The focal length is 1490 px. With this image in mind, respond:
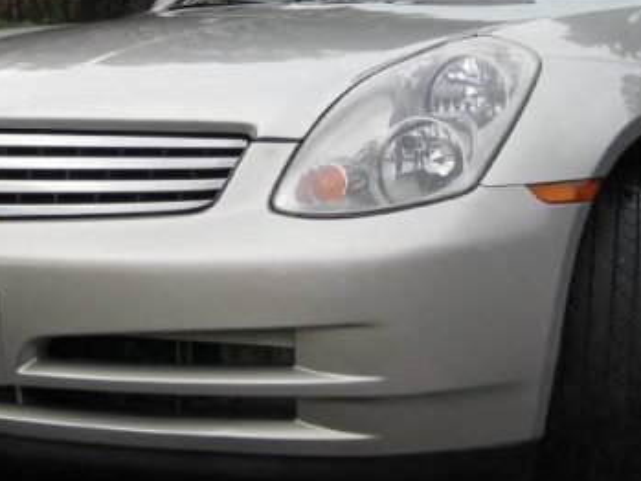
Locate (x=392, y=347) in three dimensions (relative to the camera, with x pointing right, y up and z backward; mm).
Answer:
(110, -164, -2297)

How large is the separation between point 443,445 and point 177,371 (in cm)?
44

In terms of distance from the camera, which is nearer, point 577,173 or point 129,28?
point 577,173

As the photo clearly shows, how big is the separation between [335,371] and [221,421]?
0.20 meters

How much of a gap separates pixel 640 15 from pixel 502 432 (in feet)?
3.26

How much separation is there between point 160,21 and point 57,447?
1268 mm

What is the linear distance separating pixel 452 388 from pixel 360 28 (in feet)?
2.75

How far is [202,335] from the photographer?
232 centimetres

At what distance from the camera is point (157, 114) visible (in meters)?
2.47

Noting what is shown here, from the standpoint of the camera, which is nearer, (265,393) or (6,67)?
(265,393)

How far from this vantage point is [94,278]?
7.65ft

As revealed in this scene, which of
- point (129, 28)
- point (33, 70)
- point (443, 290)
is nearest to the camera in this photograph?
point (443, 290)

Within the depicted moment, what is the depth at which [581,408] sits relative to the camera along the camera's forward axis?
8.33 feet

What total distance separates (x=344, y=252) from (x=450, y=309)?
0.63 ft

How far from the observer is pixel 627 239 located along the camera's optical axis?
2602 mm

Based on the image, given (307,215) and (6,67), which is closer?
(307,215)

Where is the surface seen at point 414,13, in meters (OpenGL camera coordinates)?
(0.19, 0.47, -3.04)

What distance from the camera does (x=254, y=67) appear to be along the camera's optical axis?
2621 millimetres

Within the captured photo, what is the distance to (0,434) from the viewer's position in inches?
97.1

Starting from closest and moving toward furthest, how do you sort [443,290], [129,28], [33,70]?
1. [443,290]
2. [33,70]
3. [129,28]

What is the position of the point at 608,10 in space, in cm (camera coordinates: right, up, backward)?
(57, 46, -291)

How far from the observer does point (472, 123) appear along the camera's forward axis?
2434 millimetres

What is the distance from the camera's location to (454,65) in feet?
8.25
